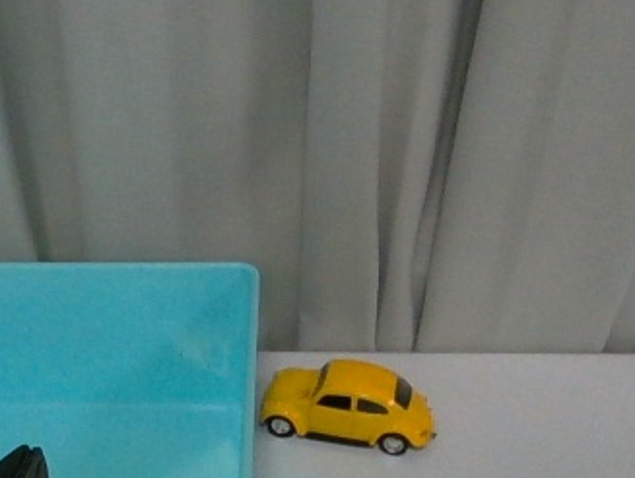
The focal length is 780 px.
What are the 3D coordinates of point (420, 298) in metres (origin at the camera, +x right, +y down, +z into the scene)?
(0.071, 0.042, 0.542)

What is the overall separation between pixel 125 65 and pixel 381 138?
0.506 feet

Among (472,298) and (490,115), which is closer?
(490,115)

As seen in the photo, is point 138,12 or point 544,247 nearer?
point 138,12

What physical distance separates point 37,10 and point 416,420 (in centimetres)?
32.1

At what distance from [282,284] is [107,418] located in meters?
0.148

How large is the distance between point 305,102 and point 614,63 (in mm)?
177

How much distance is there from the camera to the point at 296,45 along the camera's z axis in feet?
1.504

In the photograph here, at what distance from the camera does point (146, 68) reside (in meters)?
0.442

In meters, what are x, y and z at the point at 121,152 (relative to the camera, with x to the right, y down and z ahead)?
(-0.119, -0.052, 0.468)

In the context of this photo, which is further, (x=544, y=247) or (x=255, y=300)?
(x=544, y=247)

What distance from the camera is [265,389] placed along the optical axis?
0.509 m

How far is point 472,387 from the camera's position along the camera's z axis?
530 mm

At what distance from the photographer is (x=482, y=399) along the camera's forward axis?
51.9 cm

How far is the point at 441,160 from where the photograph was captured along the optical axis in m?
0.489

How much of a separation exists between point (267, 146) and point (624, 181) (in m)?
0.221

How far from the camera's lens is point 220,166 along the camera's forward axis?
1.593 ft

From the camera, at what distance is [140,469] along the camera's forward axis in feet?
1.445

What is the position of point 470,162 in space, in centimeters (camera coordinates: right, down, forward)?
(9.2, -4.6, 47.6)

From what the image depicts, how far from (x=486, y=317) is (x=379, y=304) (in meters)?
0.076

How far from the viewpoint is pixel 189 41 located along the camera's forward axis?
1.444 ft
